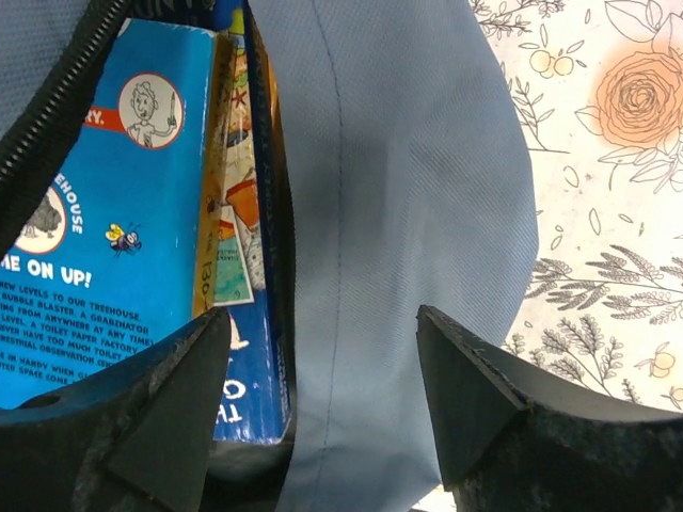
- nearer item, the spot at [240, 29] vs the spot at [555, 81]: The spot at [240, 29].
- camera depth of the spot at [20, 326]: 17.3 centimetres.
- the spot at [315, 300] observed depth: 19.1 centimetres.
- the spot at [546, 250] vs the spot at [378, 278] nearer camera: The spot at [378, 278].
